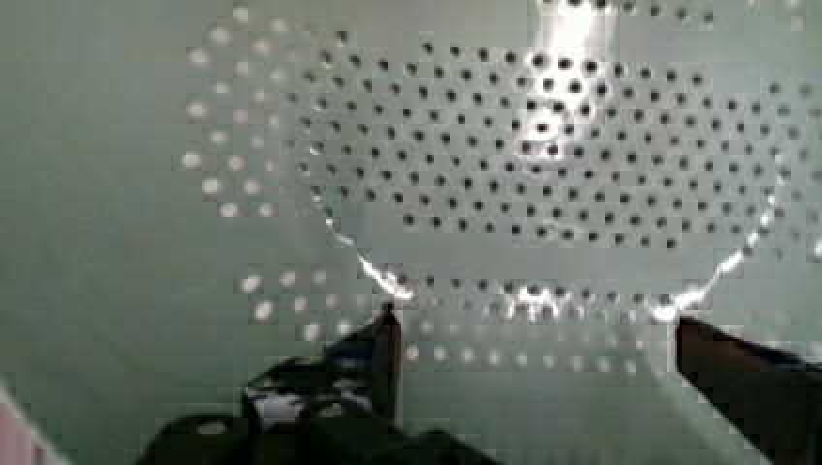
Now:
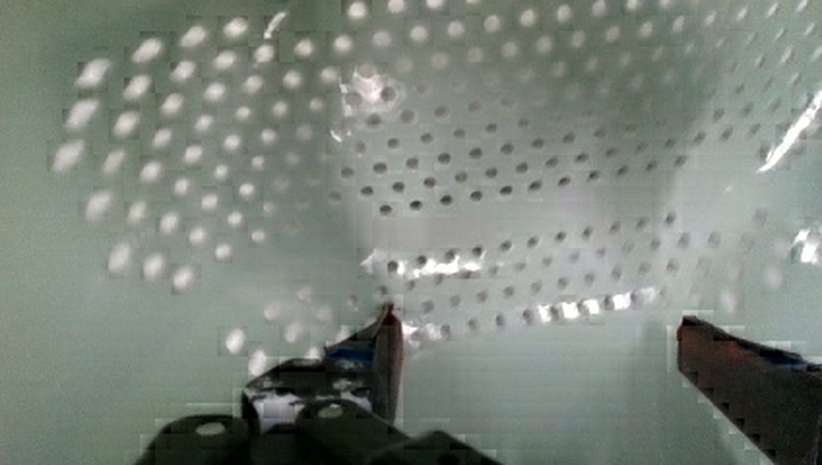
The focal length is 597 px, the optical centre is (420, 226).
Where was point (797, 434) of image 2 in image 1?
on the gripper
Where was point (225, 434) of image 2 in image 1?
on the gripper
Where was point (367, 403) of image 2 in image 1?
on the gripper
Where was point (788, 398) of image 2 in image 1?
on the gripper
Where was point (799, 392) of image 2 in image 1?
on the gripper
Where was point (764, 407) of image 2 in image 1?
on the gripper
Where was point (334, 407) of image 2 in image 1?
on the gripper
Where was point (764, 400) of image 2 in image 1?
on the gripper
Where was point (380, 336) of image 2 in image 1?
on the gripper
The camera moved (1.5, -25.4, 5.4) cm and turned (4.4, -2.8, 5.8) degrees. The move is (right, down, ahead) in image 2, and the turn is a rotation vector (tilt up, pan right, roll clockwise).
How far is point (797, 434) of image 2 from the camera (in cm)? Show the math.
Match in image 1: it moves with the camera, so can't triangulate
Estimated depth ≈ 12.0 cm
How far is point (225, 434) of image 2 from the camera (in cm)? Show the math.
Match in image 1: it moves with the camera, so can't triangulate
Estimated depth ≈ 9.5 cm
